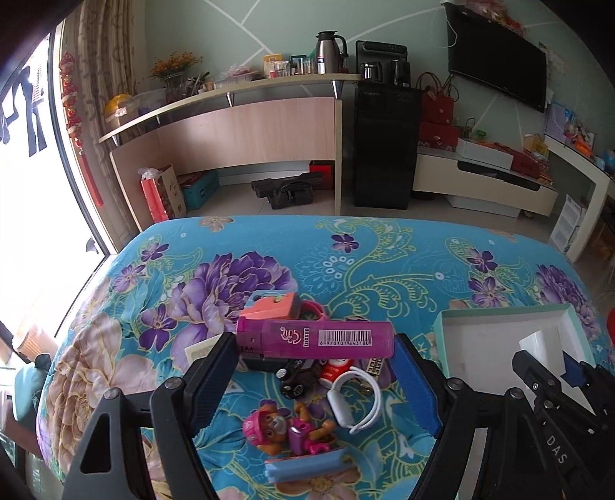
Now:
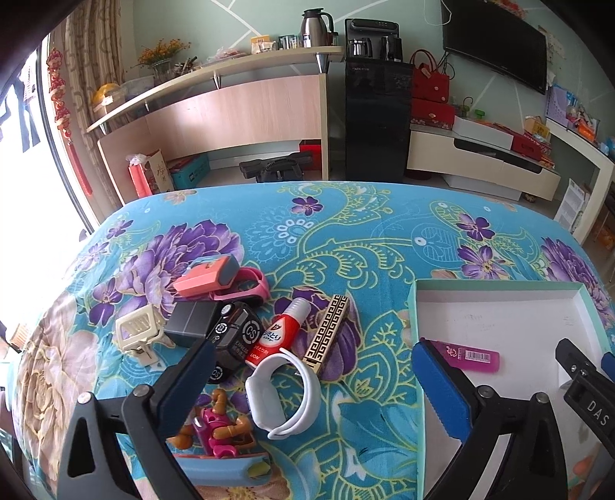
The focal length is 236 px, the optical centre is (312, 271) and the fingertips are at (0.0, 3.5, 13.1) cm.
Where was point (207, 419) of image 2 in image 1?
[299, 426]
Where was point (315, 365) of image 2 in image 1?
[375, 377]
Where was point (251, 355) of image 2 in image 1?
[325, 373]
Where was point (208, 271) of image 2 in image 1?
[279, 306]
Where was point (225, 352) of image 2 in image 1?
[307, 373]
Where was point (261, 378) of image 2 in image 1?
[337, 391]
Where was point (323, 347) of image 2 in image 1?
[379, 363]
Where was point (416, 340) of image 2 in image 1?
[441, 356]
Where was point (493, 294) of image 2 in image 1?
[498, 318]
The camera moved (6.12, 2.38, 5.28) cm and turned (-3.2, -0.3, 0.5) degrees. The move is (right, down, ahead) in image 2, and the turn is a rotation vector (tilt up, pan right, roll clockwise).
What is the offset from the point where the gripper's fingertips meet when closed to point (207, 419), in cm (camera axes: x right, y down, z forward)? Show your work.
In image 1: (299, 426)
Lens distortion: too large to triangulate
Depth by eye ≈ 12.4 cm
Right of the camera ≈ -7.0 cm
Down from the camera ≈ 9.9 cm
From the fingertips = (right, down, depth) − fingertips = (-7.0, 9.9, 12.4) − (0.0, 3.5, 13.1) = (-7.0, 6.4, -0.7) cm
Would the fingertips close on that exact spot? no
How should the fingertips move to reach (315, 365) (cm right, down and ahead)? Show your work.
In image 1: (375, 377)
Lens distortion: too large to triangulate
Depth by eye ≈ 16.1 cm
Right of the camera ≈ 0.3 cm
Down from the camera ≈ 6.8 cm
From the fingertips = (right, down, depth) − fingertips = (0.3, 6.8, 16.1) − (0.0, 3.5, 13.1) = (0.3, 3.3, 3.0) cm
Would the fingertips close on that exact spot? no
